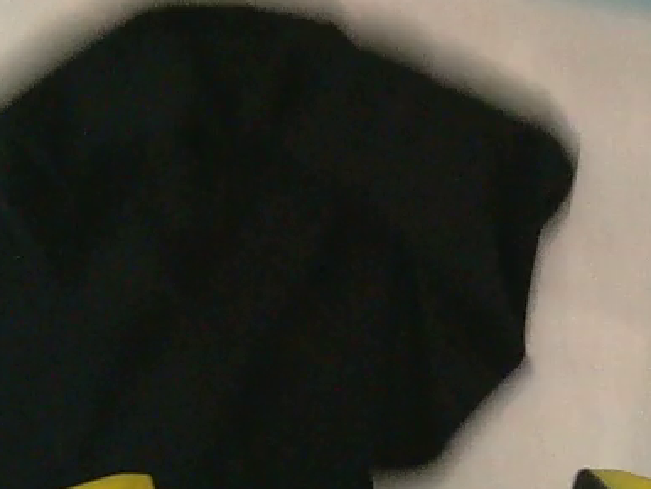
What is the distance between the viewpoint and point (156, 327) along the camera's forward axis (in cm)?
23.5

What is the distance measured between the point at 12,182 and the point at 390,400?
0.527 feet

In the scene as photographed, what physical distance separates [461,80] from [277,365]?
132 millimetres

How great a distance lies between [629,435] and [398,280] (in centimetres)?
10.2

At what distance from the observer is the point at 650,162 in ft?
0.828

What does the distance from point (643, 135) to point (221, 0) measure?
0.579 ft

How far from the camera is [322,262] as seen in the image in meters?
0.243

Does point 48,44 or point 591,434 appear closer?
point 591,434

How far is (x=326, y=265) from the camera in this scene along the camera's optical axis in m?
0.242

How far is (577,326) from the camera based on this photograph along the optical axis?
24.3 centimetres

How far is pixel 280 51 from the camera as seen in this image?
0.257 m

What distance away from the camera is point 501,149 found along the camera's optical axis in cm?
25.0

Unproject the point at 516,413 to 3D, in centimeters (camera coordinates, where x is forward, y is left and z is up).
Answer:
(23.9, -7.0, -6.2)

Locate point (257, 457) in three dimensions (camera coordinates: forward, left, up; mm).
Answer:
(226, 23, -73)

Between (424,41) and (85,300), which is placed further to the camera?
(424,41)

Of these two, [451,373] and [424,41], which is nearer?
[451,373]

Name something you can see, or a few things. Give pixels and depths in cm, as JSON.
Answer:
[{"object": "shirt", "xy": [193, 274], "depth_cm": 24.1}]

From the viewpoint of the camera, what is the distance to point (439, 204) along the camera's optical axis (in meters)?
0.245
